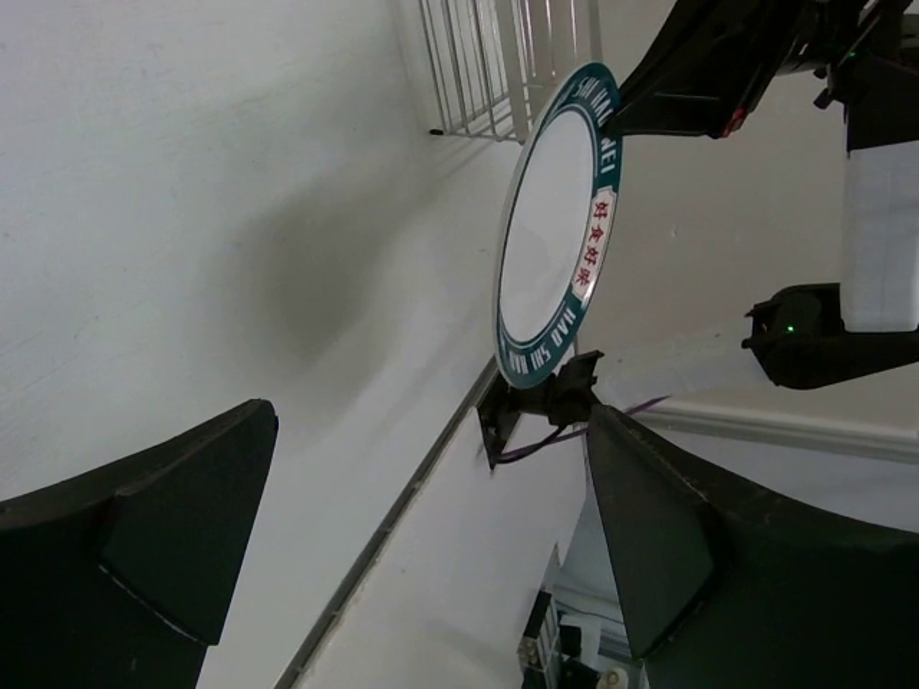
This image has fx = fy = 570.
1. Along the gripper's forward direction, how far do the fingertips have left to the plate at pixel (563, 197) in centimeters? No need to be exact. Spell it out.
twenty-one centimetres
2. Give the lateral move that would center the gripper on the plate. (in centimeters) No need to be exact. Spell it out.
right seven centimetres
